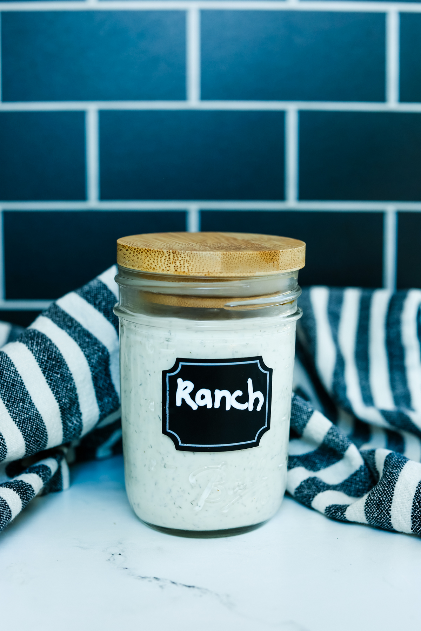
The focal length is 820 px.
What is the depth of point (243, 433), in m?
0.386
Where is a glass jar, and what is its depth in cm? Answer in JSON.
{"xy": [207, 377], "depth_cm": 37.6}
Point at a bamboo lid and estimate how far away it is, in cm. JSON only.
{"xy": [210, 253], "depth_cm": 36.1}
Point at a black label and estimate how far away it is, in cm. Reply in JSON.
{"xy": [216, 403], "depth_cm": 37.9}
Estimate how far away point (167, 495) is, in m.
0.392
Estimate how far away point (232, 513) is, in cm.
39.4
